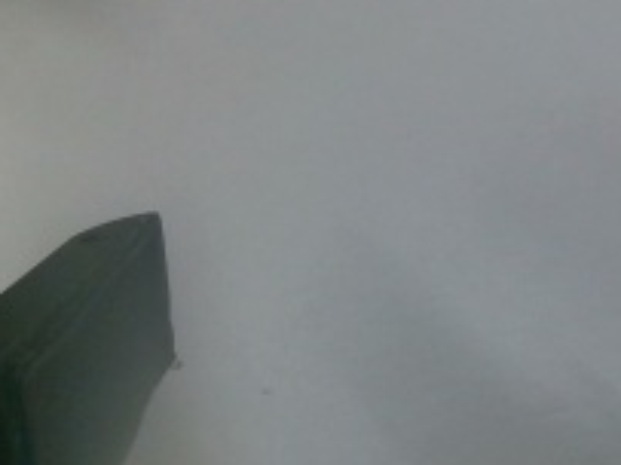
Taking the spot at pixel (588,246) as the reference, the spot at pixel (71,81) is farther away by 3 inches.
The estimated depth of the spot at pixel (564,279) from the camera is 6 inches.
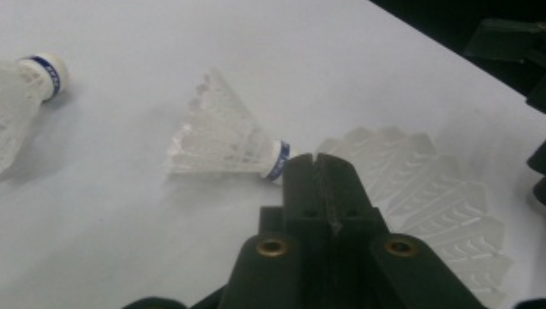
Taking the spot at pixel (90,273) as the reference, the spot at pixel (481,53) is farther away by 3 inches.
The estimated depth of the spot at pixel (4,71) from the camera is 7 inches.
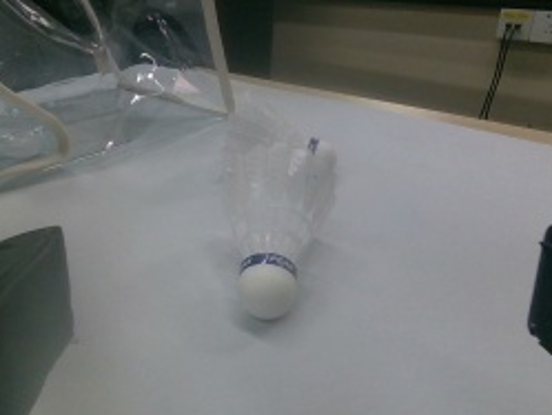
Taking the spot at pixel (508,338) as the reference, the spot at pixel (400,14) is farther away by 55 inches.
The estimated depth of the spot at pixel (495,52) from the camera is 58 inches.
